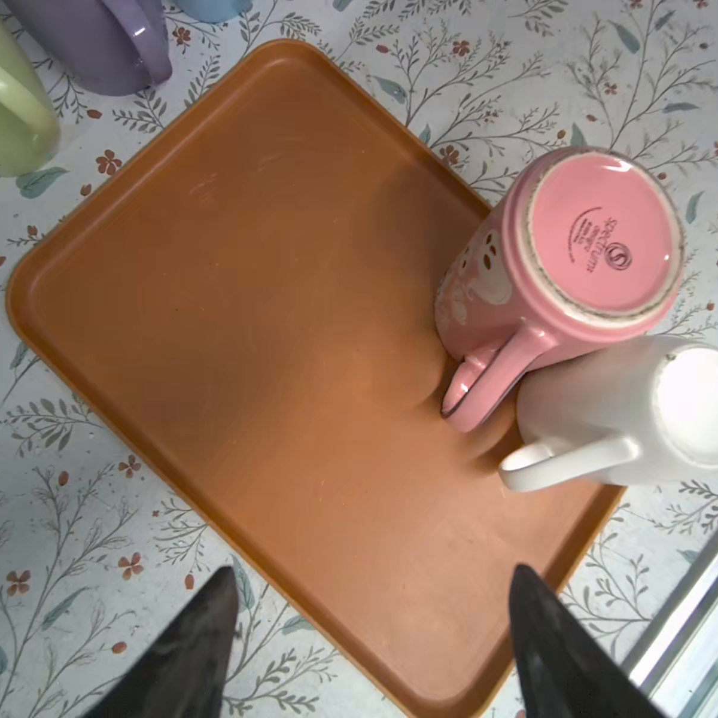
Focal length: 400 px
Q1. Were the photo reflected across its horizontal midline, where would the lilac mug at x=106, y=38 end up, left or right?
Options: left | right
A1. left

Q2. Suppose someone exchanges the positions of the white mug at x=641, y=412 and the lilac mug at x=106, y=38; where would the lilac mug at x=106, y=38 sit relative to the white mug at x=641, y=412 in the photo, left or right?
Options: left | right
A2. right

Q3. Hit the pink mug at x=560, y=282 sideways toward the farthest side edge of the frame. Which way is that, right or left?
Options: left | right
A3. left

